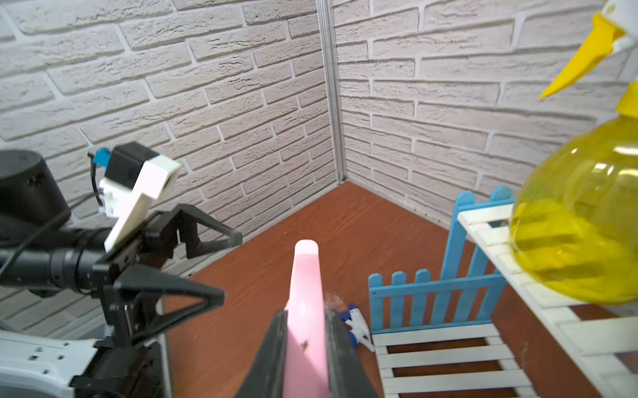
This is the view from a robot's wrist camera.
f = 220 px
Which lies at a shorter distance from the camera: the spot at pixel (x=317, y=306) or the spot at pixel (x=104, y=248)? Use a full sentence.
Of the spot at pixel (x=317, y=306) and the spot at pixel (x=104, y=248), the one in front from the camera's view is the spot at pixel (x=317, y=306).
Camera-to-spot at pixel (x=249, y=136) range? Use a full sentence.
From where the picture was taken, the spot at pixel (x=249, y=136) is about 687 mm away.
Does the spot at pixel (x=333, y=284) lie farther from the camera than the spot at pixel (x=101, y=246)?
Yes
